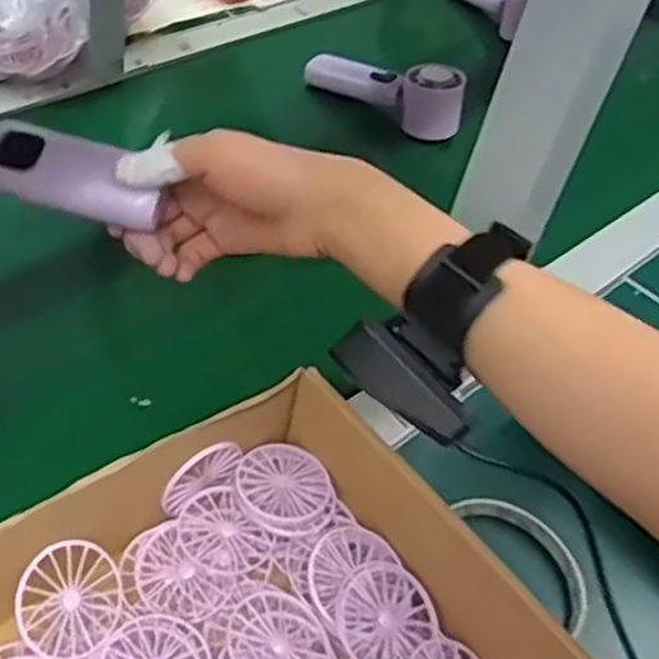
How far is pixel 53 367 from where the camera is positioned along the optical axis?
54.9 centimetres

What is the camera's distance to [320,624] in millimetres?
422

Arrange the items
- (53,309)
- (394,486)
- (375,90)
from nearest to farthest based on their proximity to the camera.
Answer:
(394,486), (53,309), (375,90)

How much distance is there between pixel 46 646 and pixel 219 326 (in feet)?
0.697

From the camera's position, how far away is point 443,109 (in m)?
0.717

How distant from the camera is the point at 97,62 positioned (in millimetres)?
709

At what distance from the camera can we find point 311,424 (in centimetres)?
45.4

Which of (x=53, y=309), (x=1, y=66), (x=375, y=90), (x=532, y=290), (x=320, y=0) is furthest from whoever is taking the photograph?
(x=320, y=0)

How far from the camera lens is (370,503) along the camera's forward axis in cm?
44.3

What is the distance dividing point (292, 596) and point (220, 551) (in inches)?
1.64

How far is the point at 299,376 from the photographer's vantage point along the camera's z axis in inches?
17.52

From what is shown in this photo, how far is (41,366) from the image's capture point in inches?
21.57

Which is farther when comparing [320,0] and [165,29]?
[320,0]

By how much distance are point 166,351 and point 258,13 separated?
0.497m

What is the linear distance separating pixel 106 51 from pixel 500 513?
0.513 metres

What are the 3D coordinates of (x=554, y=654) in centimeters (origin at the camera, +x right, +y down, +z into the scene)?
(9.1, 13.3, 37.9)

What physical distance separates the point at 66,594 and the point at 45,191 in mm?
195

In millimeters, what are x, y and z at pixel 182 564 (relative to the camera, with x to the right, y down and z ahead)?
(-77, 118, 429)

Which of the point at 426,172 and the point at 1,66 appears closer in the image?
the point at 1,66

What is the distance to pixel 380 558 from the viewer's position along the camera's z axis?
43.7cm

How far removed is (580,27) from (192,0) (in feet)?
1.948

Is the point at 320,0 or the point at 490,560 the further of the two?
the point at 320,0

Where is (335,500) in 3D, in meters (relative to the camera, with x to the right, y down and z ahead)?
(0.002, 0.090, 0.459)
